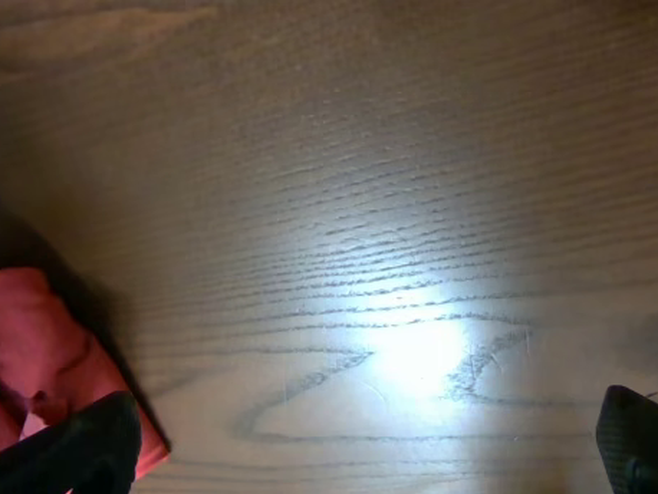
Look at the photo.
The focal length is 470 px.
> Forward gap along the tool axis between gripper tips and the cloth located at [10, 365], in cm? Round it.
13 cm
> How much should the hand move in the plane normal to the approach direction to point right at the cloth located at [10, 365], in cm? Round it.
19 cm to the left; 9 cm down
